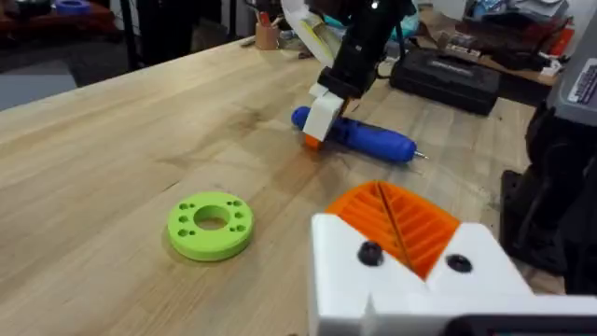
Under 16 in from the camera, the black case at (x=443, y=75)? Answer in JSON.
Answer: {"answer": false}
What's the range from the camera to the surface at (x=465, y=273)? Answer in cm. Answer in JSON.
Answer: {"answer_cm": 8.6}
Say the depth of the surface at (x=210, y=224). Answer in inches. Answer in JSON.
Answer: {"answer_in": 14.8}
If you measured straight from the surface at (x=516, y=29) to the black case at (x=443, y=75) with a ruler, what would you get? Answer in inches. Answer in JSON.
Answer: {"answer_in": 38.2}
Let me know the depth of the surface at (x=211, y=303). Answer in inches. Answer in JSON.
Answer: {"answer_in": 11.8}
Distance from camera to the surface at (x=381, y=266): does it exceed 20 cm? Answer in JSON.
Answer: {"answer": false}
